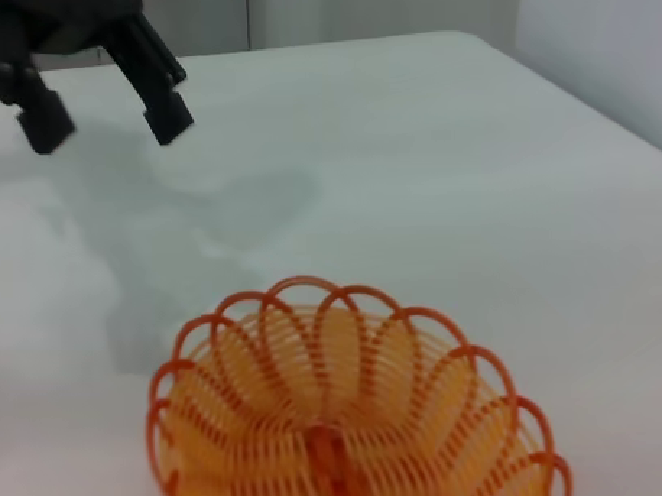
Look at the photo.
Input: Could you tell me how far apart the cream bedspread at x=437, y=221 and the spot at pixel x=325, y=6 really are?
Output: can't see any cream bedspread
Input: How far from the camera would you say the basket at x=351, y=444 is?
Output: 355 mm
